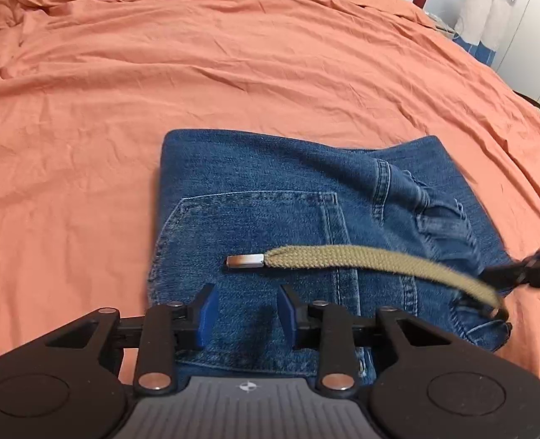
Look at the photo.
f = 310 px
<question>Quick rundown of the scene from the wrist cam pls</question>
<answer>A folded dark blue denim garment with a tan drawstring is lying on an orange sheet. A black gripper with blue fingertips is open at the bottom of the frame. Part of another dark, blurry object shows at the right edge.</answer>
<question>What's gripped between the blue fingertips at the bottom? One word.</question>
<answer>Nothing</answer>
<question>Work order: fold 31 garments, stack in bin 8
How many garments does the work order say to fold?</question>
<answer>31 garments</answer>
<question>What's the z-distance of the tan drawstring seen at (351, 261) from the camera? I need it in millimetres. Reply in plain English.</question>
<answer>It's roughly 189 millimetres from the lens.</answer>
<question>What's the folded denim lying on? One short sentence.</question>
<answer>The folded denim is on the orange sheet.</answer>
